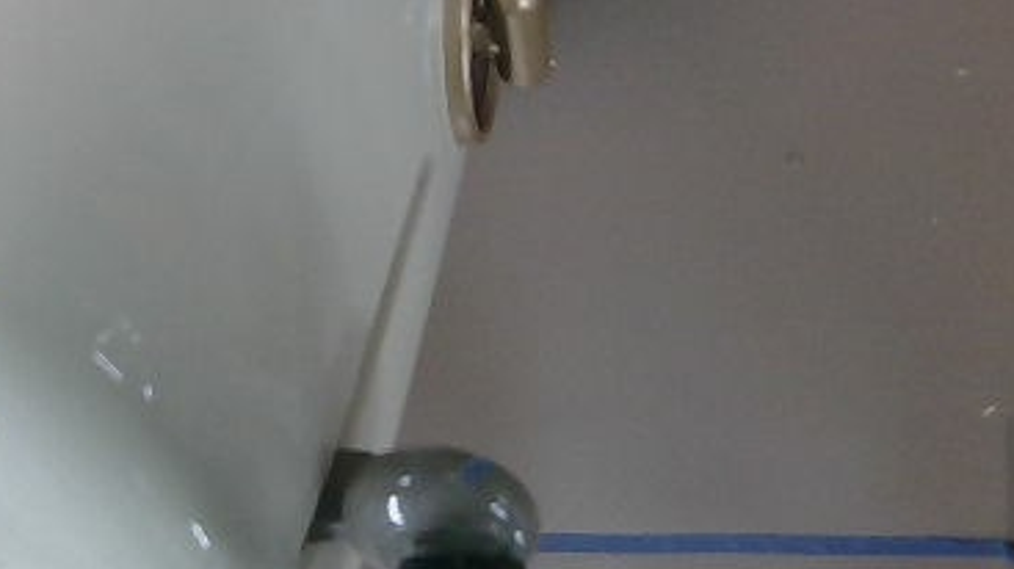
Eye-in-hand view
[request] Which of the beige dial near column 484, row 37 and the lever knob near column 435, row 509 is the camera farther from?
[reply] The beige dial
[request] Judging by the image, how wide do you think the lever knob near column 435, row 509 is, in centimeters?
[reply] 1.2 centimeters
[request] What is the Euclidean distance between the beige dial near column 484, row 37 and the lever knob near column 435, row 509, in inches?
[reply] 3.6 inches
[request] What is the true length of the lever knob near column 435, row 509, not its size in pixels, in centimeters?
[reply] 2.3 centimeters
